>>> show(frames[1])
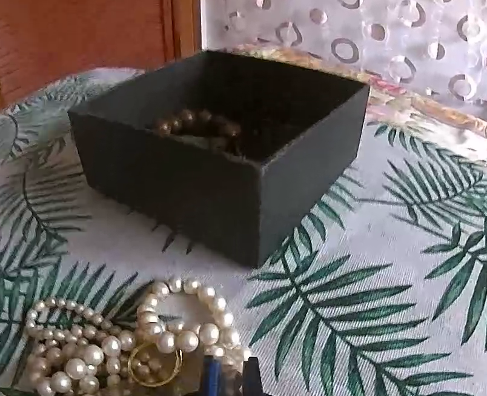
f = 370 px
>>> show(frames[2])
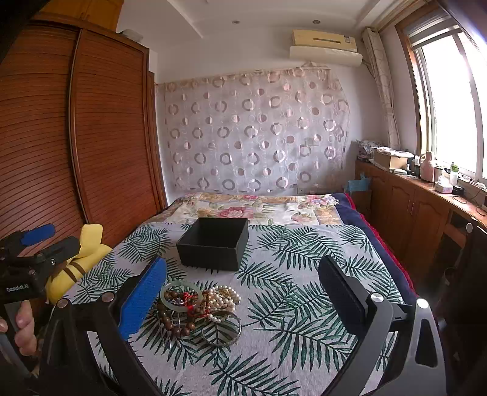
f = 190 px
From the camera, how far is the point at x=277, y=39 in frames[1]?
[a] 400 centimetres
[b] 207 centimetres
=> b
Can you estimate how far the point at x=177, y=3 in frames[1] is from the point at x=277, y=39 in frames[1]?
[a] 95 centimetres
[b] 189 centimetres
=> a
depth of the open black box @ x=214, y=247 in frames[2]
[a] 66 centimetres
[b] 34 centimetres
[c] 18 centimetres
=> b
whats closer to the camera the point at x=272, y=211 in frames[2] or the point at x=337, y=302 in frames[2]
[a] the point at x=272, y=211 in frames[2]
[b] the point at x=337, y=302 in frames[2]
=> b
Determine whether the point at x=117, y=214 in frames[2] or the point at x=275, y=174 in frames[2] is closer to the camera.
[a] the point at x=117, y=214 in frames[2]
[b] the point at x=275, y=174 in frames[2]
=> a
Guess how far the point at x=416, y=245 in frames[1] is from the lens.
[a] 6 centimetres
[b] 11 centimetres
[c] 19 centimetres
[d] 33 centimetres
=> c
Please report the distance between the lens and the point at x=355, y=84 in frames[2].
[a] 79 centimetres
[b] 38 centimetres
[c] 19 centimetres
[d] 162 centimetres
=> d
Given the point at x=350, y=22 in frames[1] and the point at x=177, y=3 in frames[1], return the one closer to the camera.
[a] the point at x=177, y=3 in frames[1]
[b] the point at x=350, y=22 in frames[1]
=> a
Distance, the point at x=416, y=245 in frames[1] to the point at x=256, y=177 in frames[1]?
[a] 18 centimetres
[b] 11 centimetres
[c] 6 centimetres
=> b
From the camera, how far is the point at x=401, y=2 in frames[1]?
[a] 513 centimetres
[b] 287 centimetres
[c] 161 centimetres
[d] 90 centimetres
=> c
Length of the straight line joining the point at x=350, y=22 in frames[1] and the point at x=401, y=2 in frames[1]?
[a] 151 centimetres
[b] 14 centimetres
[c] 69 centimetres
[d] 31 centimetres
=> d
